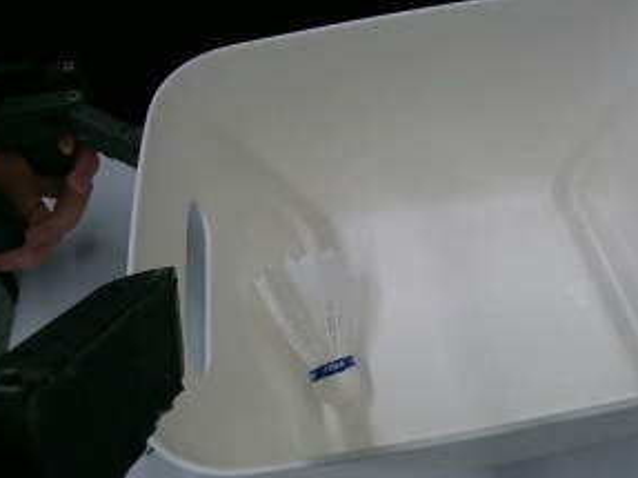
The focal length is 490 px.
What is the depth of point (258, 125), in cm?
25.2
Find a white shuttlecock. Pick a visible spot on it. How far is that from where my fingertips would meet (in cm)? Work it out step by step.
Where the fingertips would meet: at (406, 274), depth ~ 11.2 cm
White shuttlecock: at (305, 292), depth ~ 26.5 cm
Ahead = object depth - fingertip depth = 26.5 - 11.2 = 15.3 cm
Right of the fingertips ~ -4.3 cm
Down from the fingertips ~ 1.9 cm
Distance = sqrt(ahead**2 + right**2 + down**2) = sqrt(15.3**2 + (-4.3)**2 + 1.9**2) = 16.0 cm
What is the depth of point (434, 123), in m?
0.28
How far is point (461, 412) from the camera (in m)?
0.27
